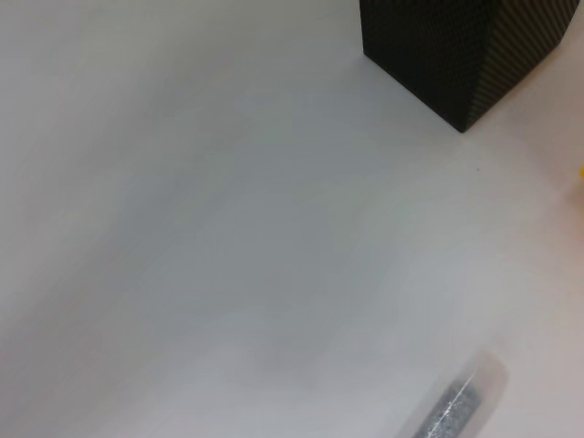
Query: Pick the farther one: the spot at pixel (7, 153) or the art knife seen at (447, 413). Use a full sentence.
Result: In terms of distance to the camera, between the spot at pixel (7, 153) and the art knife seen at (447, 413) the larger belongs to the spot at pixel (7, 153).
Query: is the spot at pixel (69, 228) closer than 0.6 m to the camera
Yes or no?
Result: yes
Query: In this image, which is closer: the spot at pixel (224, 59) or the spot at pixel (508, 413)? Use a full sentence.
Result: Of the spot at pixel (508, 413) and the spot at pixel (224, 59), the one nearer the lens is the spot at pixel (508, 413).
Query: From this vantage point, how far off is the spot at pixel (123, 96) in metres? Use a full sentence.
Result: The spot at pixel (123, 96) has a depth from the camera of 0.314 m.
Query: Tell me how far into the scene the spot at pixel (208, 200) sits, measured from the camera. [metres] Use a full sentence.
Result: The scene depth at the spot at pixel (208, 200) is 0.287 m.
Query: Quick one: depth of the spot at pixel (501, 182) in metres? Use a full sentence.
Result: Relative to the camera, the spot at pixel (501, 182) sits at a depth of 0.265 m.
